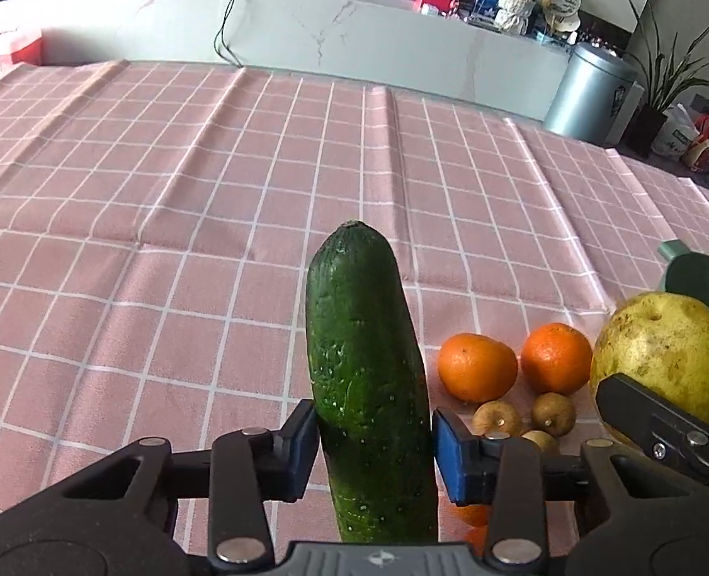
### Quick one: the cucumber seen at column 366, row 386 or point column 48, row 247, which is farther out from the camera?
Point column 48, row 247 is deeper.

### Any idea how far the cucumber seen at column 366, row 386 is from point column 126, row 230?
Best guess: 254mm.

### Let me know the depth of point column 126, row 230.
Somewhere near 303mm.

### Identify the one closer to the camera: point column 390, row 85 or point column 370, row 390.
Point column 370, row 390 is closer.

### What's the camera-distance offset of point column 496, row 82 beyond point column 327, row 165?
My estimate is 1205mm.

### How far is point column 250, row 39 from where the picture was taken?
Point column 250, row 39 sits about 1494mm away.

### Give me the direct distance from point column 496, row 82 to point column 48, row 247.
About 1702mm.

